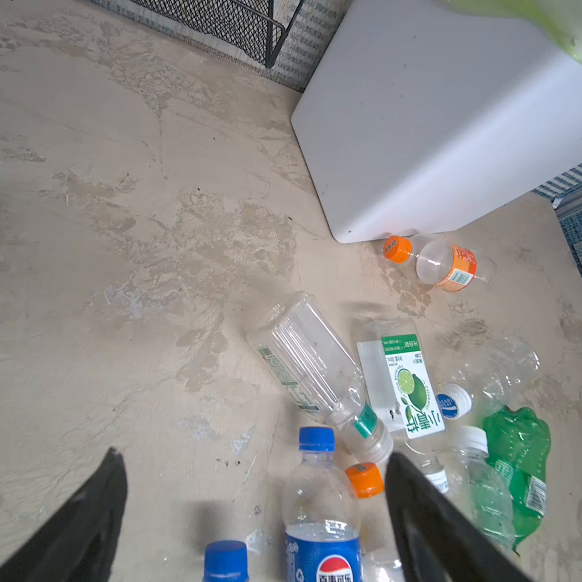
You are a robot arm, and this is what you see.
The end effector points straight at the blue-capped bottle at (x=319, y=503) after shifting 5.0 cm to the right and 16.4 cm down.
Along the gripper's pointing direction, the blue-capped bottle at (x=319, y=503) lies ahead of the fingertips by 8.8 cm.
